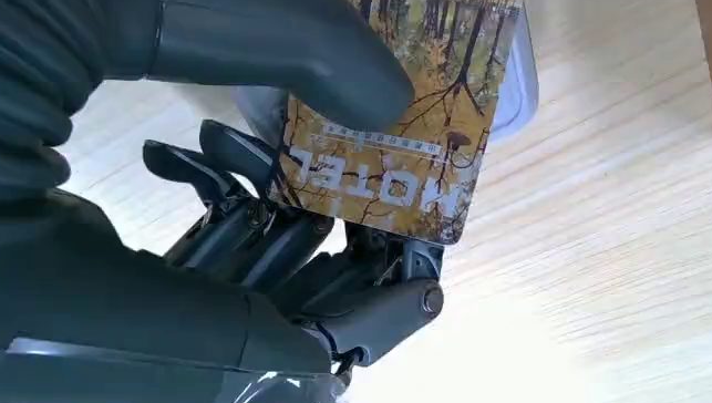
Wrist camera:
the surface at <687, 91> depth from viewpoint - 16.1 centimetres
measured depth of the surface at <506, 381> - 29.5 centimetres
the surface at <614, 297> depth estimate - 23.8 centimetres
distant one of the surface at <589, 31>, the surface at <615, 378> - the surface at <615, 378>
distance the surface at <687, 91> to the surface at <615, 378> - 20.4 centimetres
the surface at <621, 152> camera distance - 18.0 centimetres
